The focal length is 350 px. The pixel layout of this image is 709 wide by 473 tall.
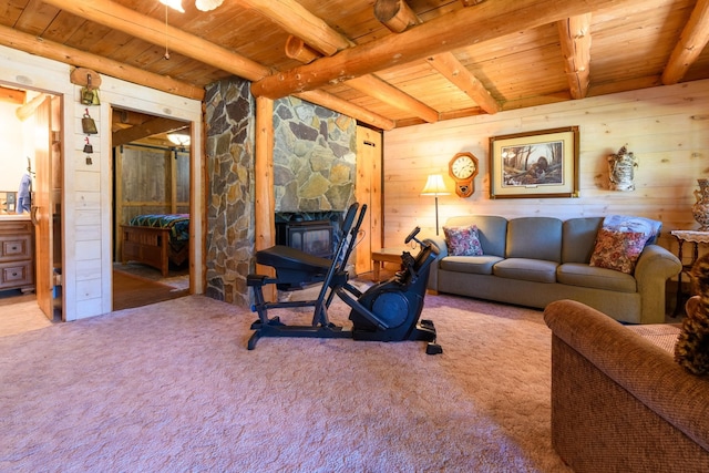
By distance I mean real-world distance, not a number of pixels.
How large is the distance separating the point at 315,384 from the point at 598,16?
3122 mm

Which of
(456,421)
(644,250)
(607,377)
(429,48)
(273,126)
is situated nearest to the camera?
(607,377)

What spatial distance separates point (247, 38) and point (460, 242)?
298 cm

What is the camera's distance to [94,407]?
1.80 m

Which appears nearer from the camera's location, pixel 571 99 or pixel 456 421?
pixel 456 421

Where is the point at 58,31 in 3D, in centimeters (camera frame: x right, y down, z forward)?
(-234, -162, 280)

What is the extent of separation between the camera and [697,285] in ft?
2.72

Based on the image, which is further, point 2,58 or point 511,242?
point 511,242

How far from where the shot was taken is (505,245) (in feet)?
13.9

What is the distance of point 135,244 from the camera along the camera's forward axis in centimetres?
598

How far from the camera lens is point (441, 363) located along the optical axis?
229 cm

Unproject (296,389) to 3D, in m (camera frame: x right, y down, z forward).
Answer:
(-0.32, 0.85, 1.98)

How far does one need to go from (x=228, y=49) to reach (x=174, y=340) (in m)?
2.48

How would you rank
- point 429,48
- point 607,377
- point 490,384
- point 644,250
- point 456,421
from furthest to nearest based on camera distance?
point 644,250
point 429,48
point 490,384
point 456,421
point 607,377

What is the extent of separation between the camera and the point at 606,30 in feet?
8.93

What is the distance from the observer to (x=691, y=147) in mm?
3482

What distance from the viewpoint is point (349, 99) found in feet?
14.8

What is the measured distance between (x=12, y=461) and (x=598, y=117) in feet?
17.3

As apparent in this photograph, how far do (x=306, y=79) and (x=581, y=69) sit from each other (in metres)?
2.38

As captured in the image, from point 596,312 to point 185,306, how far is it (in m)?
3.54

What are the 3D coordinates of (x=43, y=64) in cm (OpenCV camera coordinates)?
(-259, -143, 296)

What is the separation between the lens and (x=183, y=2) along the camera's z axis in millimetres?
2383
